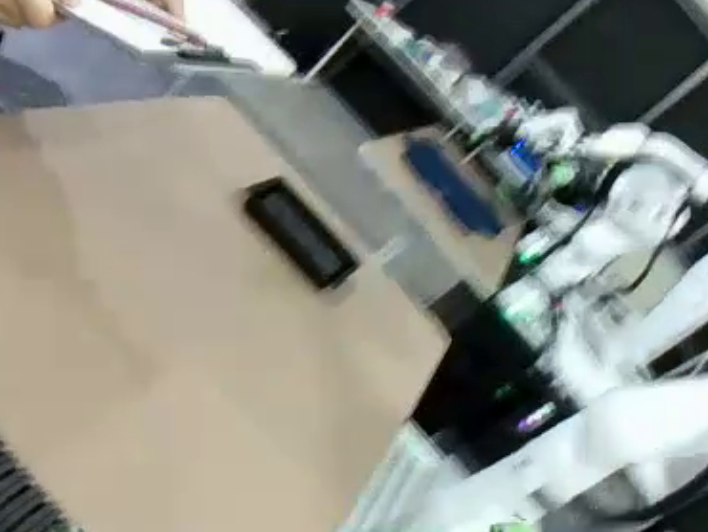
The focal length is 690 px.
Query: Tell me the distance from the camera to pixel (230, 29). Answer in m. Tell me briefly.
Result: About 1.63 m from the camera.
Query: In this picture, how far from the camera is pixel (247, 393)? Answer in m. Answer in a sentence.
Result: It's 0.71 m away.
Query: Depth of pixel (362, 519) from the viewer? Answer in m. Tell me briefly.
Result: Roughly 0.93 m.
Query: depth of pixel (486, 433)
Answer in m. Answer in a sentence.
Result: I'd say 2.70 m.
